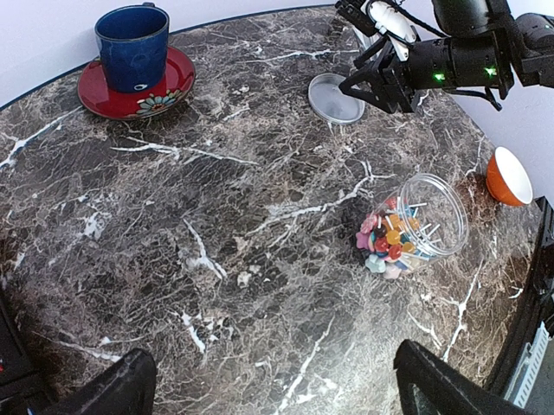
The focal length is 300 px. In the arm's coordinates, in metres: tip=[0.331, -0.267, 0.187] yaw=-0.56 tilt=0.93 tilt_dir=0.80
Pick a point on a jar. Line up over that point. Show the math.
Jar: at (396, 238)
Going straight down, the gripper lands at: (224, 357)
Gap right in the picture ≈ 0.155 m
Gap up in the picture ≈ 0.104 m
Picture right, in the arm's axes = (cos(yaw), sin(yaw)) = (cos(-0.56), sin(-0.56)) = (0.847, -0.531)
Picture up, in the arm's axes = (-sin(yaw), cos(yaw)) = (0.531, 0.847)
Move = gap right × picture right + gap up × picture up = 0.155 × (0.847, -0.531) + 0.104 × (0.531, 0.847) = (0.187, 0.006) m
Goal = tip + move = (0.331, -0.267) + (0.187, 0.006) = (0.518, -0.261) m
Length of the move = √(0.187² + 0.006²) = 0.187 m
Lined up before moving (within 0.02 m)? 0.187 ≥ 0.02, so no
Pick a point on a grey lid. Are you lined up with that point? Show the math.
Grey lid: at (335, 107)
Going straight down, the gripper lands at: (224, 357)
Gap right in the picture ≈ 0.142 m
Gap up in the picture ≈ 0.329 m
Picture right, in the arm's axes = (cos(yaw), sin(yaw)) = (cos(-0.56), sin(-0.56)) = (0.847, -0.531)
Picture up, in the arm's axes = (-sin(yaw), cos(yaw)) = (0.531, 0.847)
Move = gap right × picture right + gap up × picture up = 0.142 × (0.847, -0.531) + 0.329 × (0.531, 0.847) = (0.295, 0.203) m
Goal = tip + move = (0.331, -0.267) + (0.295, 0.203) = (0.626, -0.064) m
Length of the move = √(0.295² + 0.203²) = 0.358 m
Lined up (within 0.02 m)? 0.358 ≥ 0.02, so no
